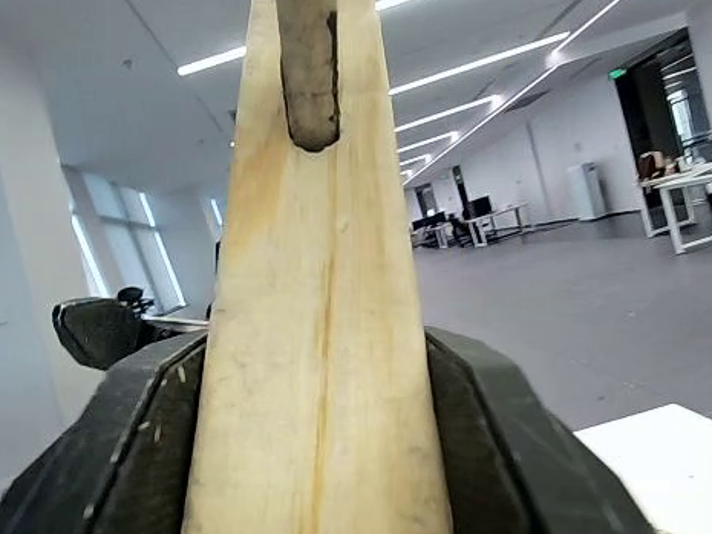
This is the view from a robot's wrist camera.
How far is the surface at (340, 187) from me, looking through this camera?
9.7 centimeters.
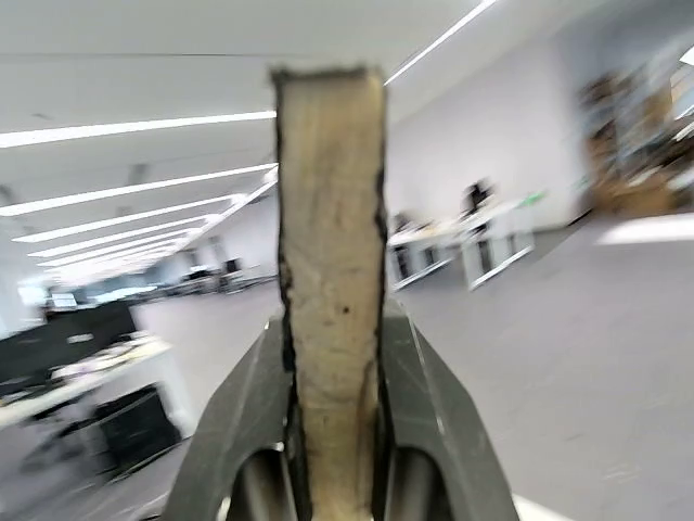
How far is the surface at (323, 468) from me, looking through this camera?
6.9 centimeters.
